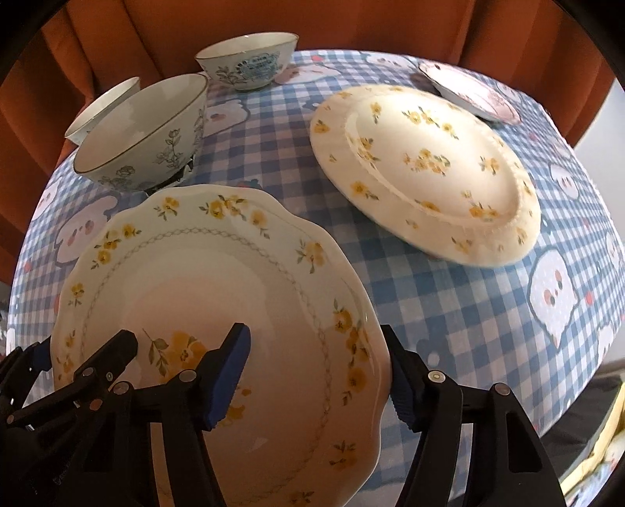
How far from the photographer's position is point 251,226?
0.423 feet

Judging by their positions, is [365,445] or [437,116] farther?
[437,116]

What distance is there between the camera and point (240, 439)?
10.7 centimetres

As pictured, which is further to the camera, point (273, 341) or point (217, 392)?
point (273, 341)

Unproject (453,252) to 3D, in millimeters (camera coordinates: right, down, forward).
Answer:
(78, -9, 114)

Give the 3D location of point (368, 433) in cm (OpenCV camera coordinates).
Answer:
(2.4, 6.8, 8.0)

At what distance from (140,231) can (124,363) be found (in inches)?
3.36

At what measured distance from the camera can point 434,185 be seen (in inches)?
6.57

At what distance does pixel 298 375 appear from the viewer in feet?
0.382

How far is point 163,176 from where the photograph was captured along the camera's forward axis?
150mm

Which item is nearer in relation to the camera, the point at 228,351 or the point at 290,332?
the point at 228,351

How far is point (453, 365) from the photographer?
0.123 m

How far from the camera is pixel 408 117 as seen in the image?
7.55 inches

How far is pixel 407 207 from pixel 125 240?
0.181m

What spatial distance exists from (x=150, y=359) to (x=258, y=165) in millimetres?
168

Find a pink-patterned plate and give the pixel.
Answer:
(472, 90)

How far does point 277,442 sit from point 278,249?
0.106 m

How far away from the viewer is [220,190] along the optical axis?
128mm
